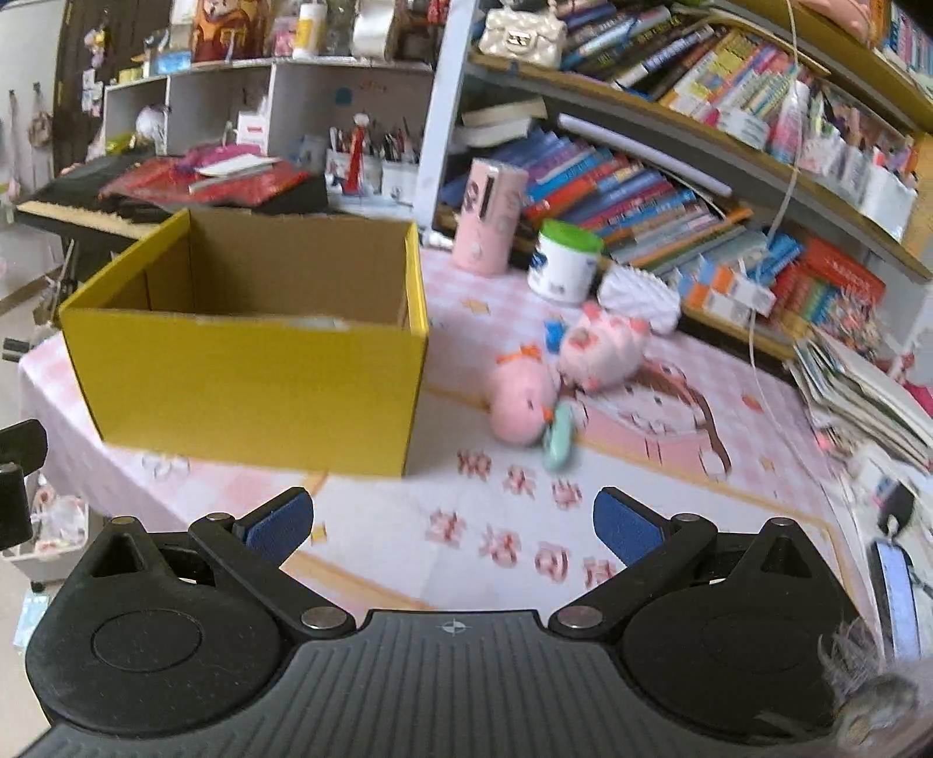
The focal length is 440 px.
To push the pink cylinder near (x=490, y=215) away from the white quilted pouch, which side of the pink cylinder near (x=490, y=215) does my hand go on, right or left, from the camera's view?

Right

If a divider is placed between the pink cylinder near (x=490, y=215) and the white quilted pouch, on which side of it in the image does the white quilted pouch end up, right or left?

Right

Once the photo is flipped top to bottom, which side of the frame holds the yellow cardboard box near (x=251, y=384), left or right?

Left

